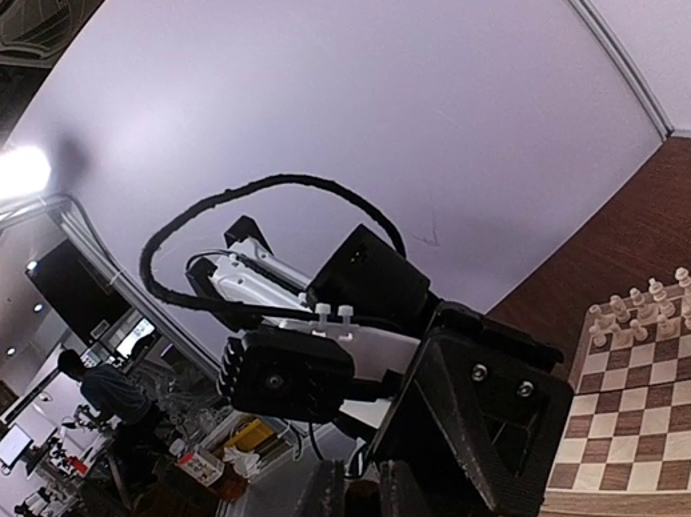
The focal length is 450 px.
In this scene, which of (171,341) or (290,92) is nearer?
(290,92)

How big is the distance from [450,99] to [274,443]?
0.838 meters

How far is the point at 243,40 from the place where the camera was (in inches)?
27.95

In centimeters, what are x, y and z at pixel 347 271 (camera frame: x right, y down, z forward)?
(0.1, 0.7, 26.2)

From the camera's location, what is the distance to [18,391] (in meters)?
3.408

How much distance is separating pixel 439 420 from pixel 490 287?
729 millimetres

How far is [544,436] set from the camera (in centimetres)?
14.1

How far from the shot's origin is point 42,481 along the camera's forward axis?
2.605 meters

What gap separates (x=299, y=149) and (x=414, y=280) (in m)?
0.552

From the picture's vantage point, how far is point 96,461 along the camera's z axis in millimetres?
3109

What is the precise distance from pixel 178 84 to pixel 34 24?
6.068ft

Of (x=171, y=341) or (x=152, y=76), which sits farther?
(x=171, y=341)

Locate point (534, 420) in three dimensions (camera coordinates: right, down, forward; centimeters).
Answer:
(7.3, 6.4, 15.8)

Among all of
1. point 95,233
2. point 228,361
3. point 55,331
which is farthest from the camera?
point 55,331

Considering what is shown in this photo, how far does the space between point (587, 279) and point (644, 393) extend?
0.283 m

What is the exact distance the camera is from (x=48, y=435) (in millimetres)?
3226

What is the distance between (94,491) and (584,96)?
379.8 centimetres

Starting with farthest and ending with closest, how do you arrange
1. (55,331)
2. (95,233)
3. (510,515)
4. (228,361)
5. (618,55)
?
(55,331), (95,233), (618,55), (228,361), (510,515)

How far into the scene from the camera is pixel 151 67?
71.9cm

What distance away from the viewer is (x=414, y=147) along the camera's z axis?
2.518ft

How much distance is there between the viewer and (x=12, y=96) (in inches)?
82.19

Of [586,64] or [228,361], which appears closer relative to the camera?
[228,361]

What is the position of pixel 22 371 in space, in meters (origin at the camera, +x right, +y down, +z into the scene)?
(-3.071, 1.097, 3.463)
